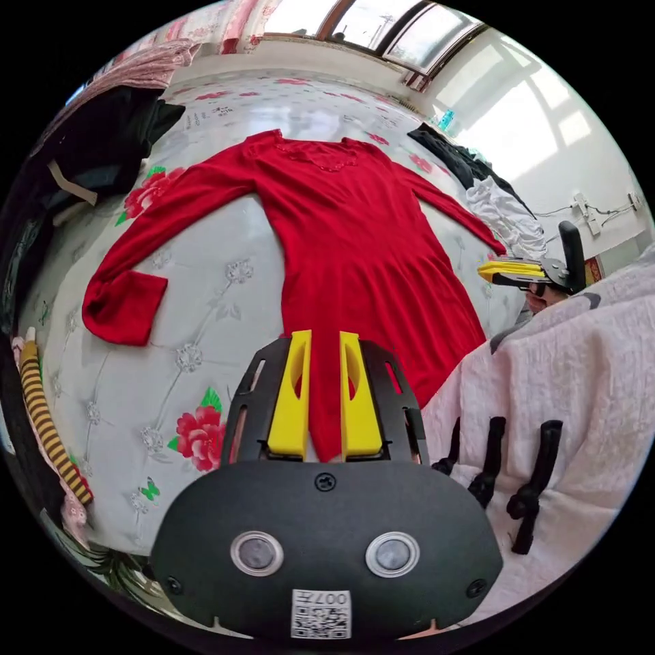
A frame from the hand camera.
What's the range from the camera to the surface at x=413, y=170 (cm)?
52 centimeters
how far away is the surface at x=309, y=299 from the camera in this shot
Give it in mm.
283 millimeters
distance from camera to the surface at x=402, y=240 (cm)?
37 centimeters
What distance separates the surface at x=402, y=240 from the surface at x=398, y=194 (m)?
0.17 meters
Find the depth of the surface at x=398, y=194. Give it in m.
0.41 meters
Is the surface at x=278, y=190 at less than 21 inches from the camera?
yes
